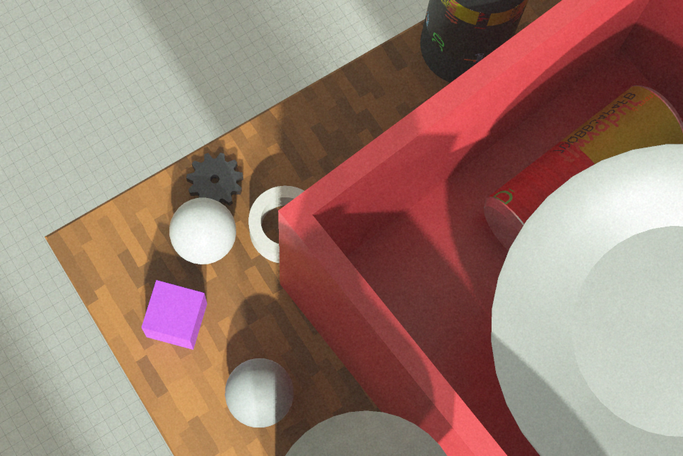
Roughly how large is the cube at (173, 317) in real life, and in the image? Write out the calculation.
Physical size ≈ 3.7 cm
Opposite edges: (166, 342), (182, 287)
Size in the image = √((182 − 166)² + (342 − 287)²) = 57 px
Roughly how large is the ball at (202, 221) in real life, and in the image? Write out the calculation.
Physical size ≈ 4.2 cm
Opposite edges: (202, 197), (202, 263)
Size in the image = 263 − 197 = 66 px
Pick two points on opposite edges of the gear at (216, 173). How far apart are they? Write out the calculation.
Physical size ≈ 3.1 cm
Opposite edges: (210, 198), (221, 153)
Size in the image = √((221 − 210)² + (198 − 153)²) = 46 px
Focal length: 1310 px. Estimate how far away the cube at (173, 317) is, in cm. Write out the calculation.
Distance from the camera = focal length × physical size ÷ size in the image = 1310 × 3.7 ÷ 57 = 85.0 cm
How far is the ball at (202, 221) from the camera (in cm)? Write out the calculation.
Distance from the camera = focal length × physical size ÷ size in the image = 1310 × 4.2 ÷ 66 = 83.4 cm
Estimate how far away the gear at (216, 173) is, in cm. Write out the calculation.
Distance from the camera = focal length × physical size ÷ size in the image = 1310 × 3.1 ÷ 46 = 88.3 cm
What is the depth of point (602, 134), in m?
0.837
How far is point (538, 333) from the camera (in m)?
0.723
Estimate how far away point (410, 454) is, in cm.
56.9
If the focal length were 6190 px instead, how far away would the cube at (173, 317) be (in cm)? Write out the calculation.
Distance from the camera = focal length × physical size ÷ size in the image = 6190 × 3.7 ÷ 57 = 401.8 cm
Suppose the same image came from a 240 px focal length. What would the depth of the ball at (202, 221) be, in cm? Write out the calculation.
Distance from the camera = focal length × physical size ÷ size in the image = 240 × 4.2 ÷ 66 = 15.3 cm
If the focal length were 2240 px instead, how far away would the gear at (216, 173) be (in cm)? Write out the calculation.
Distance from the camera = focal length × physical size ÷ size in the image = 2240 × 3.1 ÷ 46 = 151.0 cm
